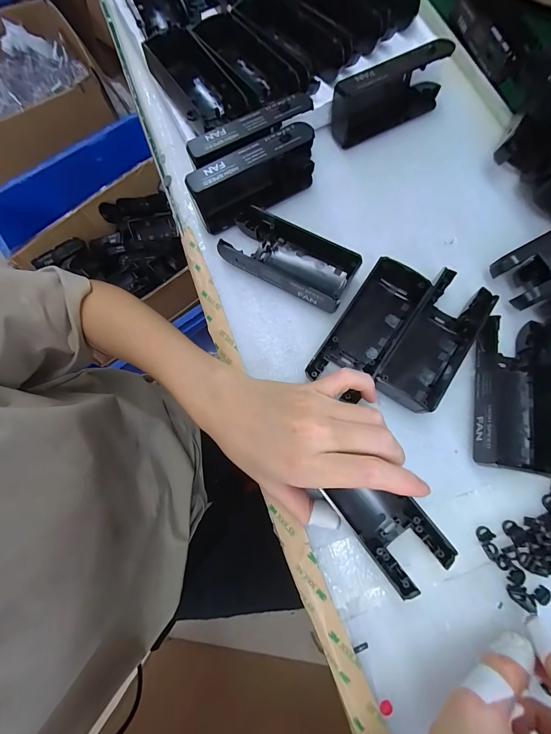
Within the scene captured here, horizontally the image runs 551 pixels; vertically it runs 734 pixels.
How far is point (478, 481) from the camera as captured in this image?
21.7 centimetres

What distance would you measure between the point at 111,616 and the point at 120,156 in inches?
42.66

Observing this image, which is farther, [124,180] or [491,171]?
[124,180]

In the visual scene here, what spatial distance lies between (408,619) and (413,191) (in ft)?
1.076

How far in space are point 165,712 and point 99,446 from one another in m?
0.691

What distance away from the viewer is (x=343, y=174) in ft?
0.924

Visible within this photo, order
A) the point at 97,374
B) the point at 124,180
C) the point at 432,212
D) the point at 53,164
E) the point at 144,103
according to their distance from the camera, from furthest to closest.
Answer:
the point at 53,164, the point at 124,180, the point at 97,374, the point at 144,103, the point at 432,212

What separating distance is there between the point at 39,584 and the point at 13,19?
1815 millimetres

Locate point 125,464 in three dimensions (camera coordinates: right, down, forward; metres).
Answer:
(-0.154, 0.101, 0.317)

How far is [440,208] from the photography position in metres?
0.268

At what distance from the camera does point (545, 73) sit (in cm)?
27.1

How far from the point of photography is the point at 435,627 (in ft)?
0.643

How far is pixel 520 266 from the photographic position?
23.7cm

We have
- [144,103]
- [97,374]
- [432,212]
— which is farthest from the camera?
[97,374]

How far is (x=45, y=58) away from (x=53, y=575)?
1.625 m

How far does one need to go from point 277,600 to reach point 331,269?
0.410m

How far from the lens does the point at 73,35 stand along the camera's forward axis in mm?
1163

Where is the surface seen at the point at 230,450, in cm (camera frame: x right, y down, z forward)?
(-3.0, 5.5, 20.3)

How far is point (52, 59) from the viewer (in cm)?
107.3

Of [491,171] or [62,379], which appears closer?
[491,171]

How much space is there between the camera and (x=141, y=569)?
0.311 meters

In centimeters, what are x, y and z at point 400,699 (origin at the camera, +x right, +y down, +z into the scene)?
(7.7, 20.4, 18.9)

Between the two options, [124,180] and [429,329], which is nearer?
[429,329]
